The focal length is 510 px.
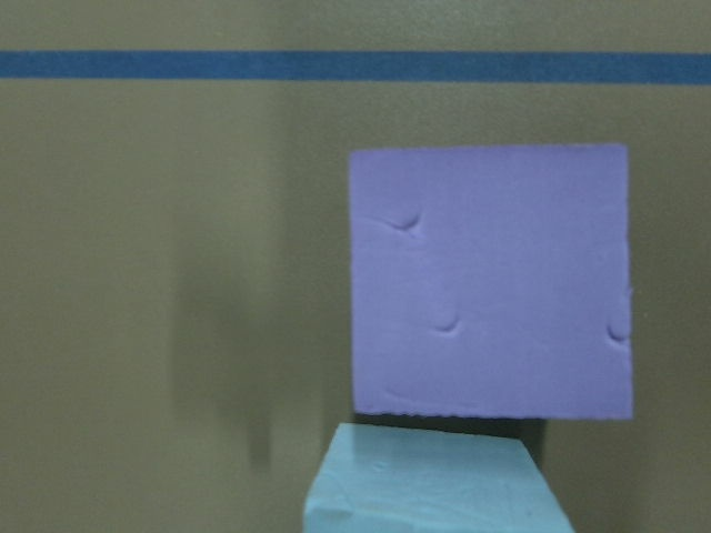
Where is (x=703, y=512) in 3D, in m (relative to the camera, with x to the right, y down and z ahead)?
(0.116, 0.082, 0.169)

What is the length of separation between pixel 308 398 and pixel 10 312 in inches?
4.63

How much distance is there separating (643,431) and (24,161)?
0.240m

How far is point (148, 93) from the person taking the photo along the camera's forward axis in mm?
186

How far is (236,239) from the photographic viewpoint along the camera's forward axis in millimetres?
183

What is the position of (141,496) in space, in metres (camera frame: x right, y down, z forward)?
(-0.079, 0.086, 0.189)

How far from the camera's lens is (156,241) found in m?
0.186

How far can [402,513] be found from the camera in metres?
0.111

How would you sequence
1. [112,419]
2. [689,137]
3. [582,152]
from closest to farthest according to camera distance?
[582,152]
[689,137]
[112,419]

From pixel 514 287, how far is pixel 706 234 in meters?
0.097

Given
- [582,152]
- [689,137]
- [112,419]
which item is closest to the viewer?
[582,152]

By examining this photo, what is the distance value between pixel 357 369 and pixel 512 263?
43 millimetres

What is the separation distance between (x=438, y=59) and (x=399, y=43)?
1.4 centimetres

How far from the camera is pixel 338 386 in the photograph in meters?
0.180

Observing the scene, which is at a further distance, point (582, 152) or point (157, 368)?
point (157, 368)

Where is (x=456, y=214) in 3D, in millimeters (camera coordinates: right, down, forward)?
(23, -11, 115)

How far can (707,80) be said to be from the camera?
6.56 inches

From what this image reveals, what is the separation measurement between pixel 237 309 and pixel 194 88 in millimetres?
81

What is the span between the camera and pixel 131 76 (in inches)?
7.34

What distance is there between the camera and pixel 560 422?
0.173 metres

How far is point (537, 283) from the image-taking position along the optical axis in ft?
0.373

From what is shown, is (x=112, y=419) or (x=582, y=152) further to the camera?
(x=112, y=419)

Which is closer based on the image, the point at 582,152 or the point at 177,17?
the point at 582,152
